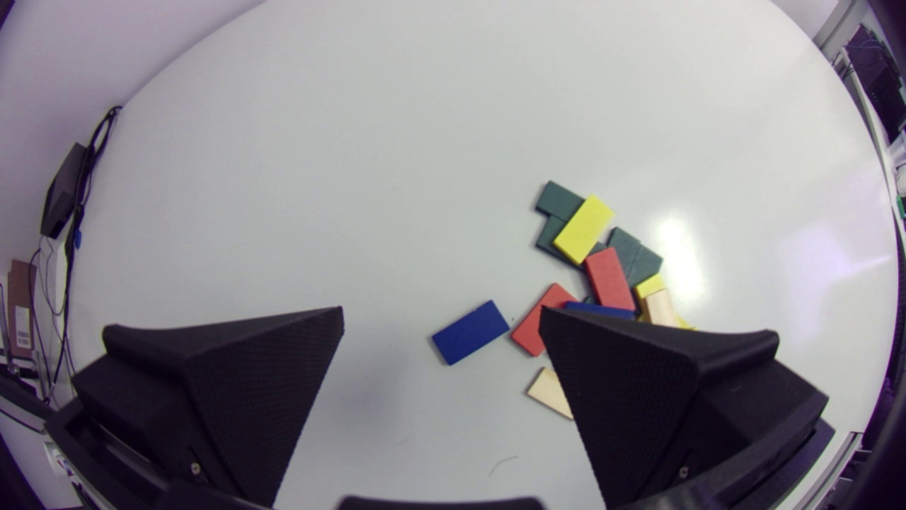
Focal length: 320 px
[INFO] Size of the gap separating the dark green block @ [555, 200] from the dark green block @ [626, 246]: 27 mm
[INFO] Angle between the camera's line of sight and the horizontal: 79°
